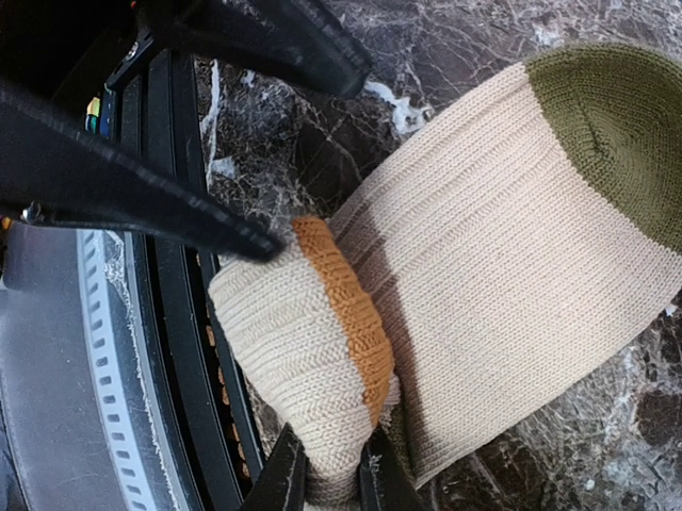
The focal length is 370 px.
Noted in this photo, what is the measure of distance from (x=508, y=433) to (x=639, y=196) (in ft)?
0.23

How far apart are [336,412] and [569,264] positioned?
0.06m

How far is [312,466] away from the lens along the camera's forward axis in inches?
2.72

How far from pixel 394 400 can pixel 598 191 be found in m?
0.07

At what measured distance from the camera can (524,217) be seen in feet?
0.26

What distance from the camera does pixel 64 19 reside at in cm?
6.1

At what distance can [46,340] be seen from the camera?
0.23m

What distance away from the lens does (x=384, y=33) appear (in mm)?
111

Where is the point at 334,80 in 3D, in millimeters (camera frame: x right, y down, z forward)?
(1, -43, 82)

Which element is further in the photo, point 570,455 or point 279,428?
point 279,428

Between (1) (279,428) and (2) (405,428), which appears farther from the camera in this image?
(1) (279,428)

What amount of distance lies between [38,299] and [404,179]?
1.063 ft

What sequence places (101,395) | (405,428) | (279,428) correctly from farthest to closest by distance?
(101,395)
(279,428)
(405,428)

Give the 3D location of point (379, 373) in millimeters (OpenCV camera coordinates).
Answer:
(11, 26, 77)

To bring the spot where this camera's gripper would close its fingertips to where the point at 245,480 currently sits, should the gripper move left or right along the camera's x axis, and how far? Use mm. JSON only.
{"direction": "left", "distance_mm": 36}

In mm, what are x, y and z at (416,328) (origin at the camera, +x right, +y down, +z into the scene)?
(22, 19, 90)

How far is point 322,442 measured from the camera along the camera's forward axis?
6.9cm

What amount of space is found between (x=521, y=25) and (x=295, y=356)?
0.12 metres

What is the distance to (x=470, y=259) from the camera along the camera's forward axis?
0.279ft

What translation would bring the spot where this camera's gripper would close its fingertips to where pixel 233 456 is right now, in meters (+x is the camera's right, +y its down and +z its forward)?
(-0.040, 0.030, 0.036)

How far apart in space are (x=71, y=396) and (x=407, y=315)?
24.6 centimetres

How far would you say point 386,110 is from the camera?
0.357 feet

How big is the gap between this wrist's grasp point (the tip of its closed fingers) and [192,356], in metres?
0.08

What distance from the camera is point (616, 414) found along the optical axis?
6.9 cm

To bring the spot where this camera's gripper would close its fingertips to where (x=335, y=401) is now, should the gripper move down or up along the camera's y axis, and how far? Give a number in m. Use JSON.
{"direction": "up", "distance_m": 0.022}

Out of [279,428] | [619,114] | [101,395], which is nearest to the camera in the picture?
[619,114]

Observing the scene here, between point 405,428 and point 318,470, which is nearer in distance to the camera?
point 318,470
